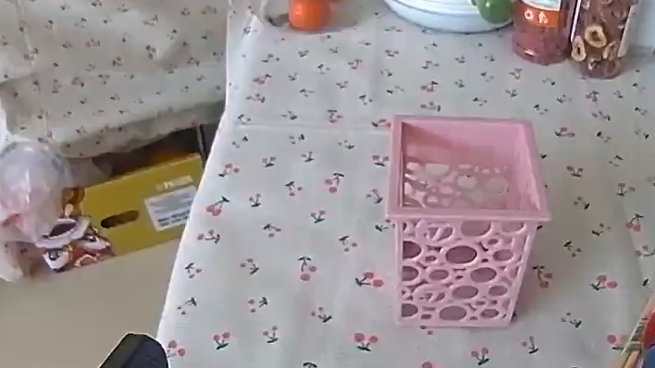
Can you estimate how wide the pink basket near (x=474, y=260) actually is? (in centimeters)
7.3
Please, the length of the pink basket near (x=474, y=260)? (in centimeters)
12.0
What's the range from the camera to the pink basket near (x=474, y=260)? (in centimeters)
28.7
